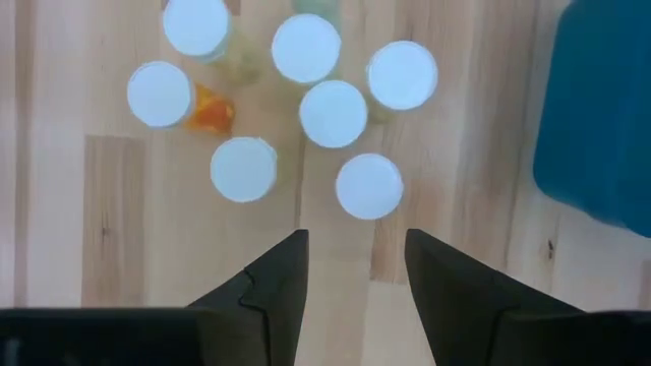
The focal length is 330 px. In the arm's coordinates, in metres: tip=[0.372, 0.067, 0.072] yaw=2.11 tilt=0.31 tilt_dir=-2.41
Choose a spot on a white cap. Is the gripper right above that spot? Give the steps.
White cap: at (369, 187)
Going straight down, the gripper lands at: (358, 228)
Offset right in the image: about 0.004 m
Offset up in the image: about 0.016 m
Image right, in the arm's axes = (cos(yaw), sin(yaw)) = (cos(2.11), sin(2.11)) = (-0.513, 0.858)
Image up, in the arm's axes = (-sin(yaw), cos(yaw)) = (-0.858, -0.513)
Move = offset right * image right + offset up * image up = 0.004 * (-0.513, 0.858) + 0.016 * (-0.858, -0.513) = (-0.016, -0.005) m
Target = tip + move = (0.372, 0.067) + (-0.016, -0.005) = (0.356, 0.062) m
Distance to move = sqrt((-0.016)^2 + (-0.005)^2) = 0.017 m
Lined up (within 0.02 m)? 0.017 < 0.02, so yes
